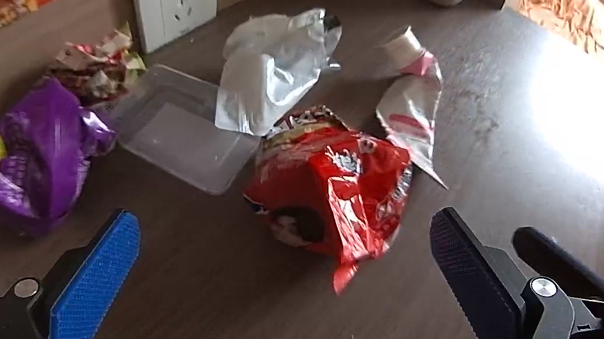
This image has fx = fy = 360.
**Question:** the snack wrapper seen at (330, 188) how wide
**Answer:** About 82 millimetres, judging by the image.

**Question:** What distance separates the snack wrapper seen at (330, 188) from the camera?
**Answer:** The snack wrapper seen at (330, 188) sits about 143 millimetres away.

